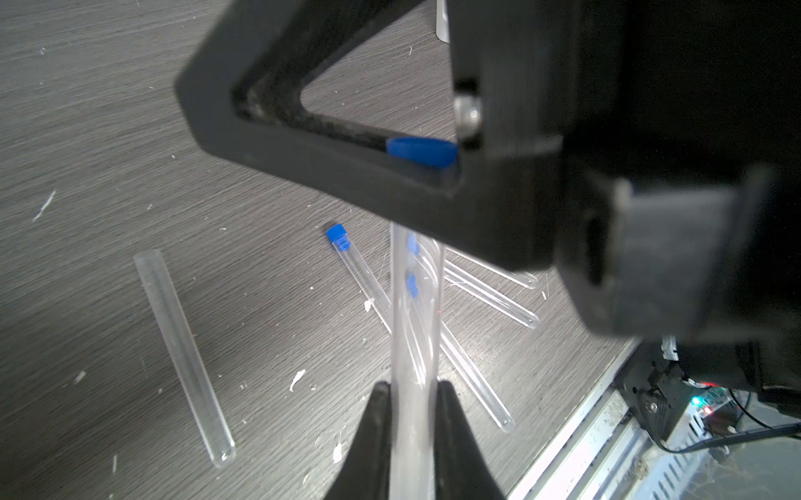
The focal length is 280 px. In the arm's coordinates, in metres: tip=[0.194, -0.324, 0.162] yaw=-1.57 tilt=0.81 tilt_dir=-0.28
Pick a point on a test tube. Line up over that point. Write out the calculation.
Test tube: at (151, 268)
Where the gripper would land: (355, 362)
Offset right in the picture ≈ -0.149 m
Offset up in the picture ≈ 0.062 m
Picture right, in the arm's axes = (cos(yaw), sin(yaw)) = (cos(-1.57), sin(-1.57)) = (0.001, -1.000)
Picture up, in the arm's axes = (-sin(yaw), cos(yaw)) = (1.000, 0.001)
Move = offset right × picture right + offset up × picture up = -0.149 × (0.001, -1.000) + 0.062 × (1.000, 0.001) = (0.062, 0.149) m
Goal = tip + move = (0.194, -0.324) + (0.062, 0.149) = (0.256, -0.175) m
Length of the move = √(0.062² + 0.149²) = 0.161 m
Lined up already (within 0.02 m)? 0.161 ≥ 0.02, so no
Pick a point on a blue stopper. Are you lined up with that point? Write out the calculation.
Blue stopper: at (338, 235)
Where the gripper would land: (355, 362)
Offset right in the picture ≈ -0.022 m
Offset up in the picture ≈ 0.096 m
Picture right, in the arm's axes = (cos(yaw), sin(yaw)) = (cos(-1.57), sin(-1.57)) = (0.001, -1.000)
Picture up, in the arm's axes = (-sin(yaw), cos(yaw)) = (1.000, 0.001)
Move = offset right × picture right + offset up × picture up = -0.022 × (0.001, -1.000) + 0.096 × (1.000, 0.001) = (0.096, 0.022) m
Goal = tip + move = (0.194, -0.324) + (0.096, 0.022) = (0.290, -0.302) m
Length of the move = √(0.096² + 0.022²) = 0.098 m
Lined up (within 0.02 m)? 0.098 ≥ 0.02, so no
